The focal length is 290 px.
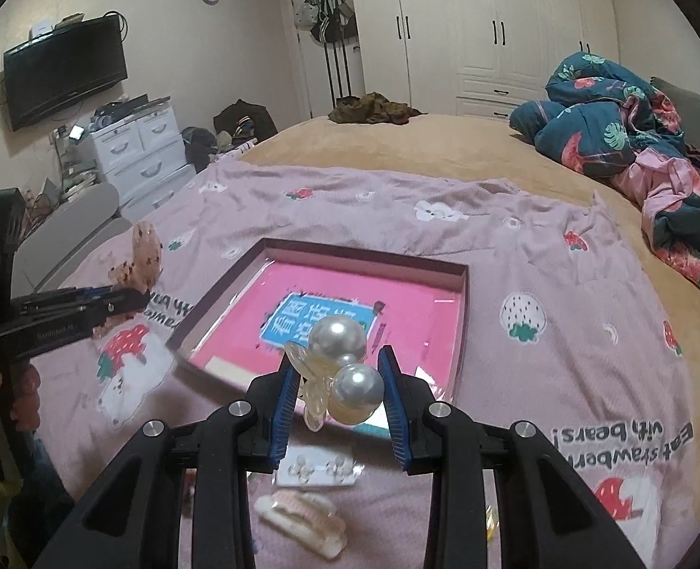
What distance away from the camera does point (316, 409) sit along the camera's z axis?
0.354 ft

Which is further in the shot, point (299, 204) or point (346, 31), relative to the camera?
point (346, 31)

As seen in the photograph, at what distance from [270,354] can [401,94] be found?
2.562m

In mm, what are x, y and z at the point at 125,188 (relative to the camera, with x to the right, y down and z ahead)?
(-1116, -479, 1077)

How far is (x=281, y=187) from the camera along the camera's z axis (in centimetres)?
63.7

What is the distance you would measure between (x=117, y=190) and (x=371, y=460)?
1.463m

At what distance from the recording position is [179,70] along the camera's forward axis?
1.427 meters

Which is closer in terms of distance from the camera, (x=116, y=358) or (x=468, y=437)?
(x=468, y=437)

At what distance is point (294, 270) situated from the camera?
0.424 m

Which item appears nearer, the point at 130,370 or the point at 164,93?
the point at 130,370

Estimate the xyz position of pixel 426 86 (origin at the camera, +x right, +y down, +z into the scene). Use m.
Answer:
(0.664, -1.675, 2.010)

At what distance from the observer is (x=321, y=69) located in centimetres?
263.4

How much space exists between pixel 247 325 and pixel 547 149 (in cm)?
112.0

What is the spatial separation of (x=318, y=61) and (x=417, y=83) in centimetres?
133.6

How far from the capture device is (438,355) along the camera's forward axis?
0.292 metres

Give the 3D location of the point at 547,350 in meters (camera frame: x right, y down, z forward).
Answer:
(0.217, 0.073, 0.261)

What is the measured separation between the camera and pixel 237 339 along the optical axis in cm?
33.3

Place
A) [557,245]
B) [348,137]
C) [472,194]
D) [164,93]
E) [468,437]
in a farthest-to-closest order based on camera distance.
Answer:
[164,93], [348,137], [472,194], [557,245], [468,437]

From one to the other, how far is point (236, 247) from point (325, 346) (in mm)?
419

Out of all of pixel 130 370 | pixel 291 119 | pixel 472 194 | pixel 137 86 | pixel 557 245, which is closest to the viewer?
pixel 130 370

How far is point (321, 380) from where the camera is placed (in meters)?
0.108

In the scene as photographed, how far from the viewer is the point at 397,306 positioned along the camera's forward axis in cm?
35.1

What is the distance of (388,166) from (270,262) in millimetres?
463
